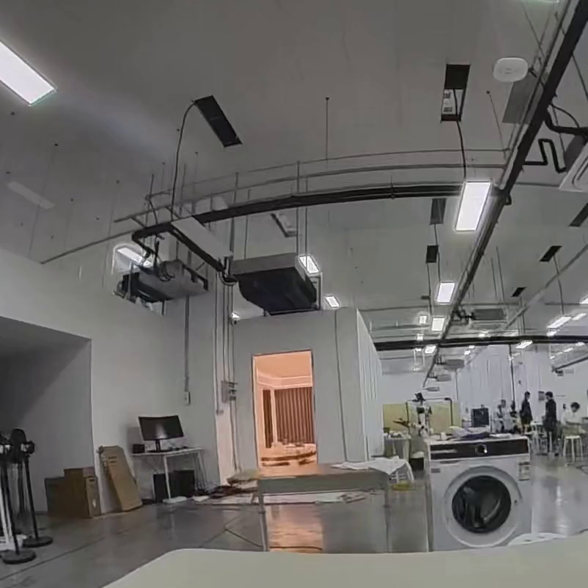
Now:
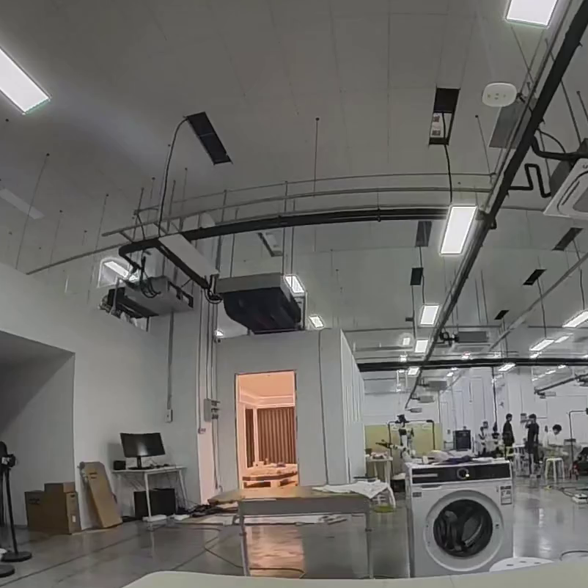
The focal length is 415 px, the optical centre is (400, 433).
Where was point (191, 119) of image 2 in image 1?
[199, 103]
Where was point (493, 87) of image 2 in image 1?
[504, 62]
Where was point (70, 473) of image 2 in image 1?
[89, 458]
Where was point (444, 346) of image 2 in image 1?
[461, 324]
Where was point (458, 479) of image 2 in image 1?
[477, 456]
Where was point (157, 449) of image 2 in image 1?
[176, 432]
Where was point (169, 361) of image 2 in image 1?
[186, 344]
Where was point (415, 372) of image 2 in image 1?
[432, 351]
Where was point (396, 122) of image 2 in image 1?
[407, 100]
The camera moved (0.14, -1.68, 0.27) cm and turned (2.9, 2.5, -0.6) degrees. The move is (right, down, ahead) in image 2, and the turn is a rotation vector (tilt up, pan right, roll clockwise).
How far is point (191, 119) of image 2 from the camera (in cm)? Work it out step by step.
Same point in image 1: (199, 103)
Lens distortion: too large to triangulate
Estimated depth ≈ 402.8 cm
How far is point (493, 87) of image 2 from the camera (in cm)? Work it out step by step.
Same point in image 1: (504, 62)
Lens distortion: too large to triangulate
Estimated depth ≈ 212.5 cm
